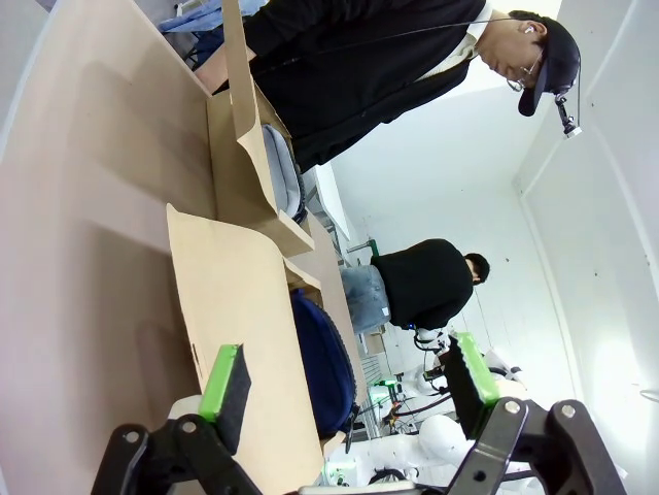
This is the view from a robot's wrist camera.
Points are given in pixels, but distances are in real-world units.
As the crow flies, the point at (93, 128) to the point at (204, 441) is 308 mm.
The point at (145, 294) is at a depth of 306 mm.
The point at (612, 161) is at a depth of 2400 mm.
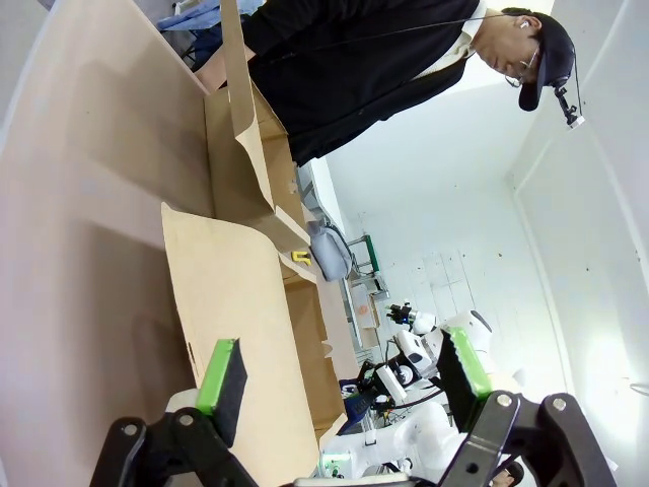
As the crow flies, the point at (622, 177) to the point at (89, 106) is 3301 mm.
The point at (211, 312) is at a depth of 265 mm.
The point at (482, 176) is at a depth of 3814 mm.
